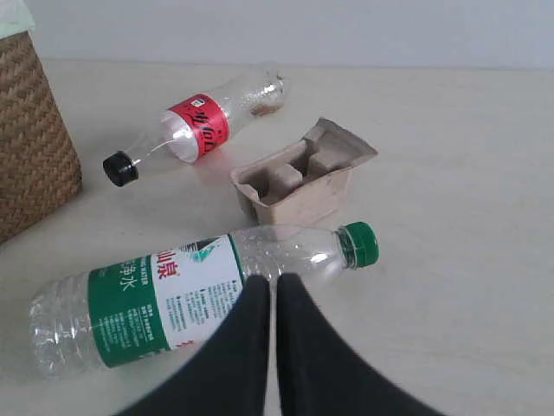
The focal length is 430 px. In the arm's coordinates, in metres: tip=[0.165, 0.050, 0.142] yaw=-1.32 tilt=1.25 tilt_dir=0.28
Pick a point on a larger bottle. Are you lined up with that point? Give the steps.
Larger bottle: at (174, 295)
Going straight down, the gripper lands: below the picture
Offset right in the picture ≈ -0.068 m
Offset up in the picture ≈ 0.089 m
Picture right, in the arm's axes = (cos(yaw), sin(yaw)) = (cos(-1.32), sin(-1.32)) = (0.248, -0.969)
Picture up, in the arm's axes = (-sin(yaw), cos(yaw)) = (0.969, 0.248)
Move = offset right × picture right + offset up × picture up = -0.068 × (0.248, -0.969) + 0.089 × (0.969, 0.248) = (0.069, 0.088) m
Target = tip + move = (0.165, 0.050) + (0.069, 0.088) = (0.234, 0.138) m
Distance to move = √(0.069² + 0.088²) = 0.112 m
Lined up (within 0.02 m)? 0.112 ≥ 0.02, so no
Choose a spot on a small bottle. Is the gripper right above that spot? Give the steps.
Small bottle: at (195, 126)
Going straight down, the gripper lands: below the picture
Offset right in the picture ≈ -0.091 m
Offset up in the picture ≈ 0.307 m
Picture right, in the arm's axes = (cos(yaw), sin(yaw)) = (cos(-1.32), sin(-1.32)) = (0.248, -0.969)
Picture up, in the arm's axes = (-sin(yaw), cos(yaw)) = (0.969, 0.248)
Move = offset right × picture right + offset up × picture up = -0.091 × (0.248, -0.969) + 0.307 × (0.969, 0.248) = (0.275, 0.164) m
Target = tip + move = (0.165, 0.050) + (0.275, 0.164) = (0.440, 0.214) m
Distance to move = √(0.275² + 0.164²) = 0.320 m
Lined up (within 0.02 m)? 0.320 ≥ 0.02, so no
